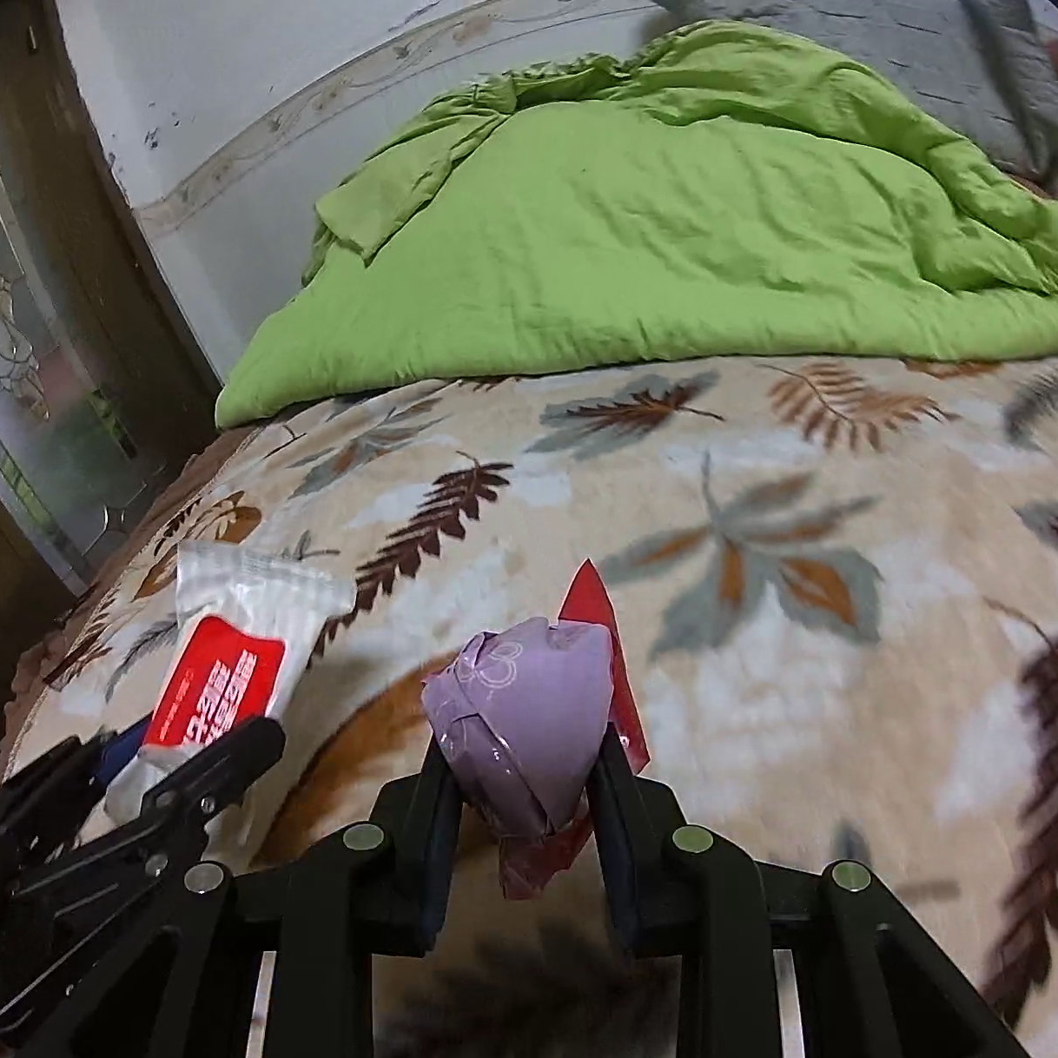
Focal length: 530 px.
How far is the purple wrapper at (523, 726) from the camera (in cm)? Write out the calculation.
Physical size ~ 3.7 cm
Opposite edges: (427, 715), (602, 736)
Size in the image = sqrt((602 - 427)**2 + (736 - 715)**2) = 176 px
Depth = focal length * physical size / size in the image = 530 * 3.7 / 176 = 11.1 cm
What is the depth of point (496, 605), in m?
0.281
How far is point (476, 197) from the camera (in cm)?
48.7
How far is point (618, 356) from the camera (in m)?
0.461
